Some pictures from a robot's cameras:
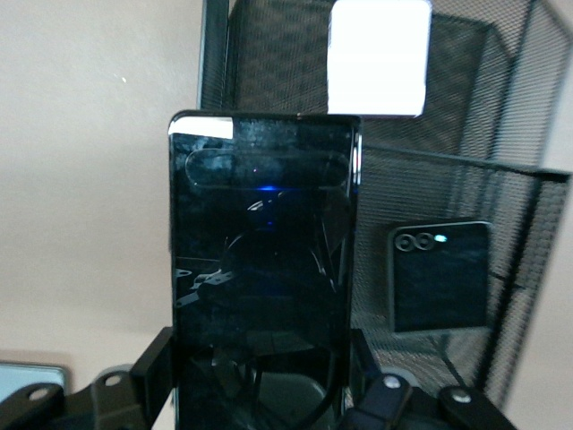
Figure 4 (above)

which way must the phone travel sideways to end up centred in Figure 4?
left
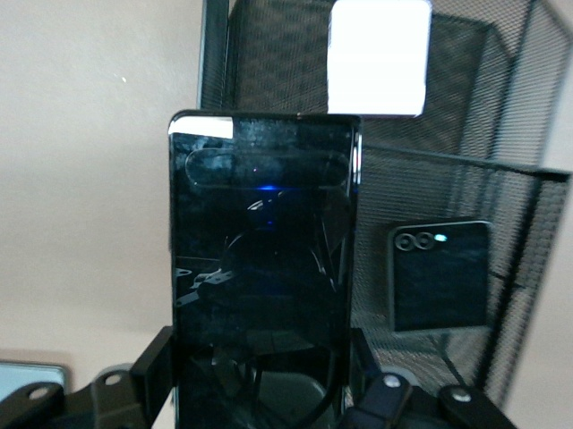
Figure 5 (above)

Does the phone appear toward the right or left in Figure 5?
right
